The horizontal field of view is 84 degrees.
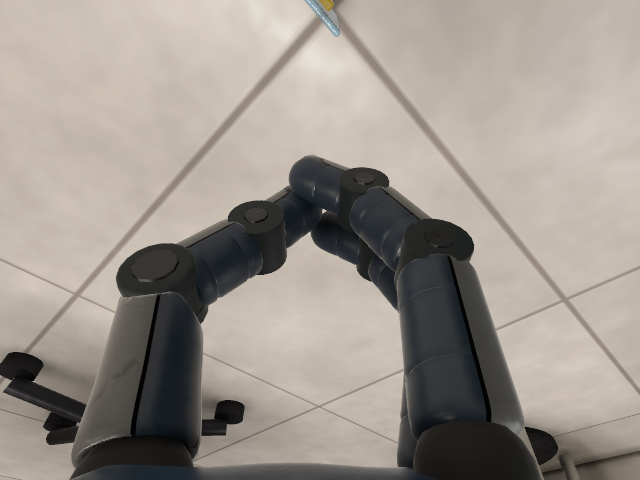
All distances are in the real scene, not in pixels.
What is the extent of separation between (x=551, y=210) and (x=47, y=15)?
24.80 inches

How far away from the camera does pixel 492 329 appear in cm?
6.0

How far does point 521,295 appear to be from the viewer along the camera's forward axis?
613mm

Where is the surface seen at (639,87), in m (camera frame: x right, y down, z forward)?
(0.347, -0.166, 0.386)

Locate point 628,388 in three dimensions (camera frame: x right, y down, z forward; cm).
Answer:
(71.9, 34.6, 82.8)

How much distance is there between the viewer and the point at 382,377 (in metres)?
0.799

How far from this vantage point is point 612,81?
0.382m

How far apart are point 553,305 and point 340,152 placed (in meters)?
0.488

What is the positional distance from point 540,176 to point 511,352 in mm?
428

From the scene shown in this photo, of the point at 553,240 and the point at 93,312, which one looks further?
the point at 93,312

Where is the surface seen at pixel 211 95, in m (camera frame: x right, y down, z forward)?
(-0.120, -0.160, 0.393)

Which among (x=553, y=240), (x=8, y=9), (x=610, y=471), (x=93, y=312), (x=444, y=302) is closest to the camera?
(x=444, y=302)

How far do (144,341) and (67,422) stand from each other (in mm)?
1139

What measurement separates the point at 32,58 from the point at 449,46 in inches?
16.94

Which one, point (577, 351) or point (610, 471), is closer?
point (577, 351)

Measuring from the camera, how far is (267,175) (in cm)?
45.9

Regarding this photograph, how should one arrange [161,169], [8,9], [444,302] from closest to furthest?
[444,302], [8,9], [161,169]

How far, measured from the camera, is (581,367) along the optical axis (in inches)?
30.21

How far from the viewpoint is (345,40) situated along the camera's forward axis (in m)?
0.357

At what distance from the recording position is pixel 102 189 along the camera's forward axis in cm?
47.4

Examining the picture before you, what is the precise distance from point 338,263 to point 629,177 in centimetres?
40.3

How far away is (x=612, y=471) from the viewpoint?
1086 mm

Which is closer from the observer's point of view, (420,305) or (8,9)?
(420,305)
